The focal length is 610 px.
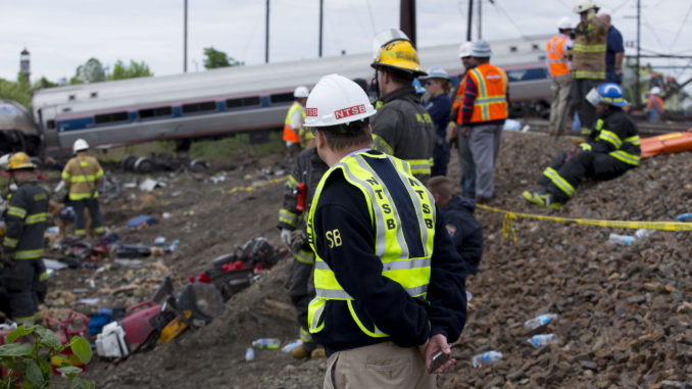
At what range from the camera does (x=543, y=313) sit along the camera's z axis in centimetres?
514

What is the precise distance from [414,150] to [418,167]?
0.43ft

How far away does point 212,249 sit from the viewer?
11.6 m

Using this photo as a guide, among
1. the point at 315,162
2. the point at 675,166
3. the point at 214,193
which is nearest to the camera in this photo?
the point at 315,162

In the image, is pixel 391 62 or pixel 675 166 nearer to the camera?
pixel 391 62

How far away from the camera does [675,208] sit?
21.0 feet

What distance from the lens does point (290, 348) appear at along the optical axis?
6008mm

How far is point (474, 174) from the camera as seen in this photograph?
29.2 feet

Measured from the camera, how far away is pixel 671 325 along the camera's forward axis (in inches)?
161

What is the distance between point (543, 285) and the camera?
5805 mm

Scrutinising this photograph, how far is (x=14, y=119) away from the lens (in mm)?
23688

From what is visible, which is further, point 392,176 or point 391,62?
point 391,62

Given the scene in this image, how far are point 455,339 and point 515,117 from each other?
22.4 metres

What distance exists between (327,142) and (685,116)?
72.8ft

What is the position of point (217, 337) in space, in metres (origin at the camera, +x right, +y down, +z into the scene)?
(-1.42, 1.58, 6.78)

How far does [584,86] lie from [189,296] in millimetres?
6753

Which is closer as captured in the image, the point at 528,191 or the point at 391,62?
the point at 391,62

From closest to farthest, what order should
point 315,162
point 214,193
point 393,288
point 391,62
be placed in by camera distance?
1. point 393,288
2. point 391,62
3. point 315,162
4. point 214,193

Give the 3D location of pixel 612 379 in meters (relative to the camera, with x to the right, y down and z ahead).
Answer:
(1.64, 1.14, 3.77)

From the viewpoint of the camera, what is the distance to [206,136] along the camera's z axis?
2458 centimetres

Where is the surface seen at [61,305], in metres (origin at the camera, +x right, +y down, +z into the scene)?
(-4.25, 1.66, 9.16)

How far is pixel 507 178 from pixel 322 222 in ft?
26.6

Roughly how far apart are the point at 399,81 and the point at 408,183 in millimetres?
2092
